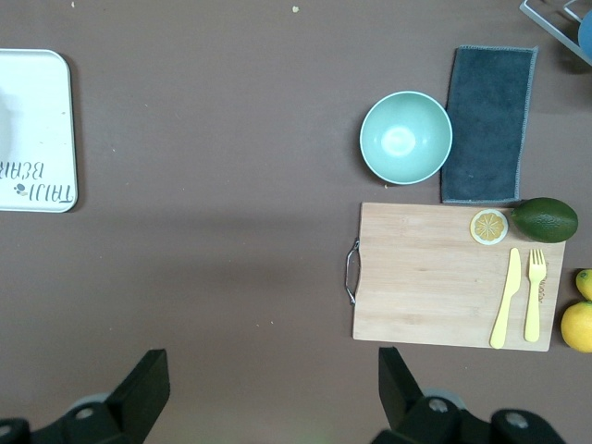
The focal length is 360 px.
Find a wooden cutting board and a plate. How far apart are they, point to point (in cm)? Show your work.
Wooden cutting board: pixel (430, 289), depth ≈ 59.3 cm
Plate: pixel (38, 159), depth ≈ 60.9 cm
Difference across the image ≈ 70.2 cm
Depth difference = 60.9 - 59.3 = 1.6 cm
Total distance = √(difference across the image² + depth difference²) = √(70.2² + 1.6²) = 70.2 cm
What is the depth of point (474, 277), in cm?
58.6
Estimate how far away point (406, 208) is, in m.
0.58
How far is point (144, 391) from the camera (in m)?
0.13
